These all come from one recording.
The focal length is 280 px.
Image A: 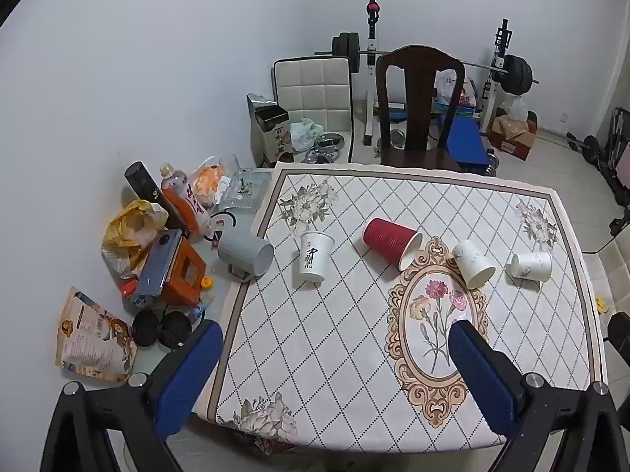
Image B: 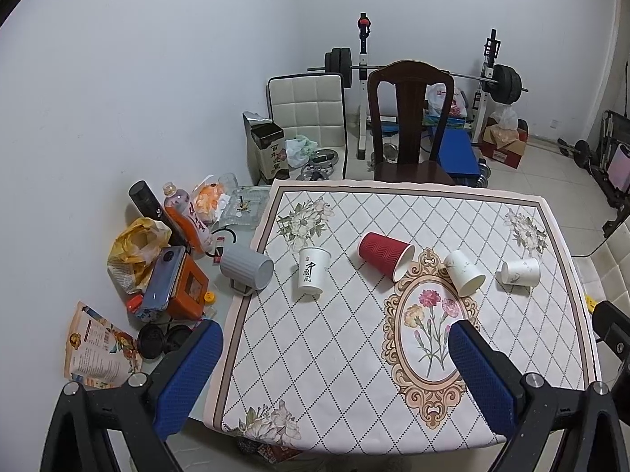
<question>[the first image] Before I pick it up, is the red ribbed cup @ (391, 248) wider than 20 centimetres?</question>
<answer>no</answer>
